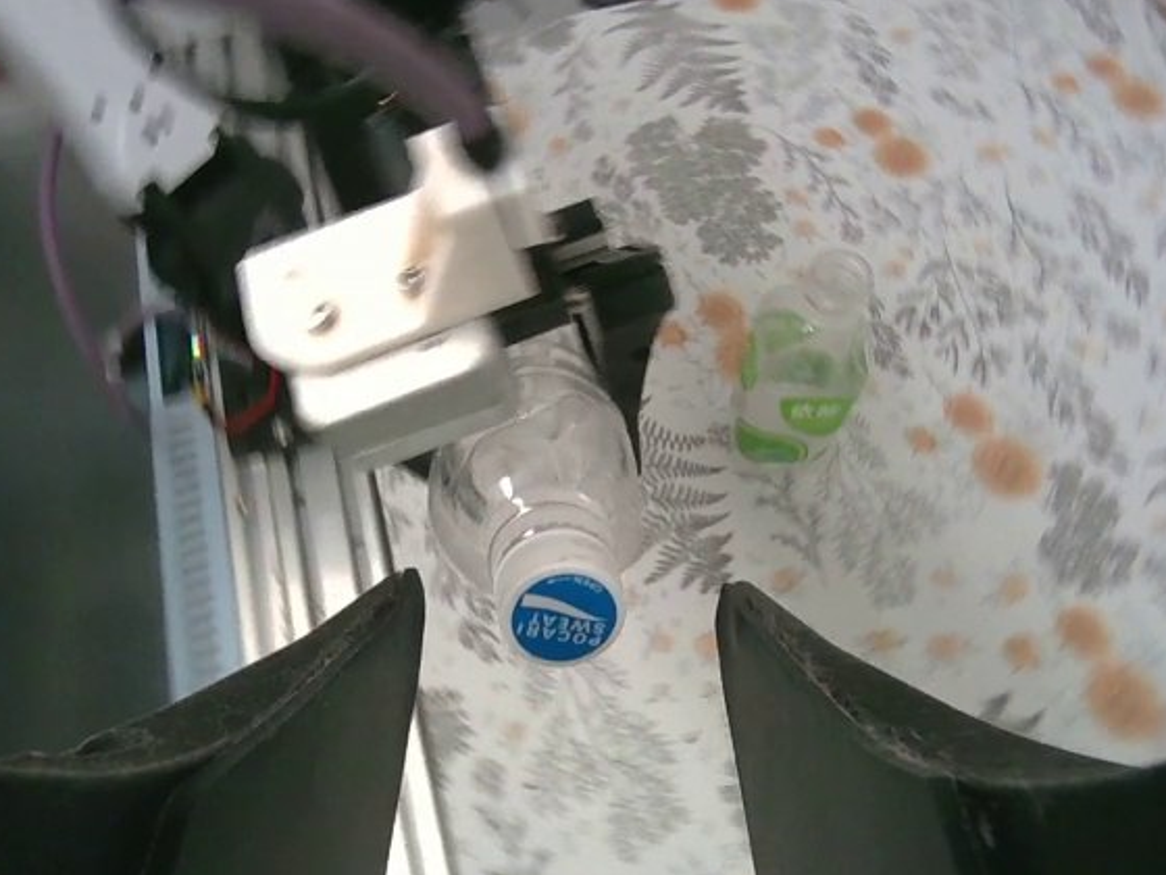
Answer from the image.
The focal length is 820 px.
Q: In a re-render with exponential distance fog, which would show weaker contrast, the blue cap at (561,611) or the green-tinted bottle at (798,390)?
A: the green-tinted bottle
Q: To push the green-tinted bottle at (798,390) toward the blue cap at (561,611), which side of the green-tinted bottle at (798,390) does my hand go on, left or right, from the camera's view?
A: right
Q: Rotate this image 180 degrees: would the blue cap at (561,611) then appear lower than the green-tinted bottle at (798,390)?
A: no
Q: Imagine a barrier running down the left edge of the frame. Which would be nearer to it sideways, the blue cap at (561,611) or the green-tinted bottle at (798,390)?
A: the blue cap
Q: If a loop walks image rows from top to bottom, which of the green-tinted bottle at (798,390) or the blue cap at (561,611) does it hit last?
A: the blue cap
